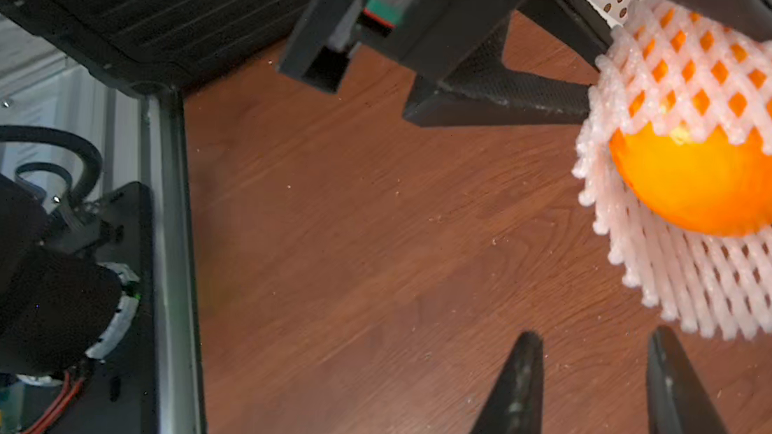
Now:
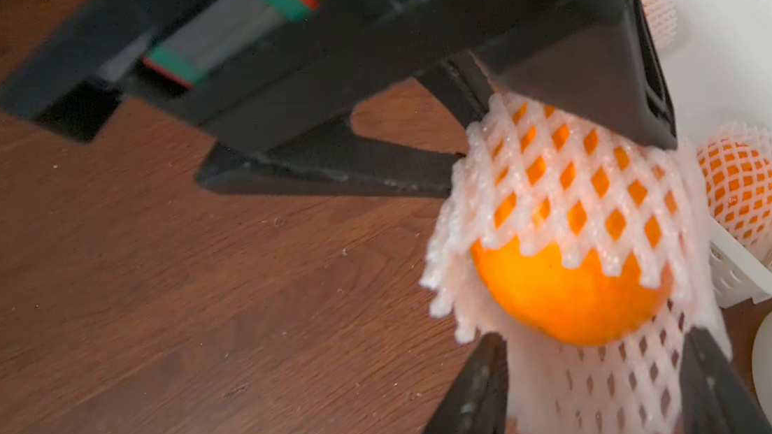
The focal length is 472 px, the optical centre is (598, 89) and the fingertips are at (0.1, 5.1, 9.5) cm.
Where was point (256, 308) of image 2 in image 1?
[431, 290]
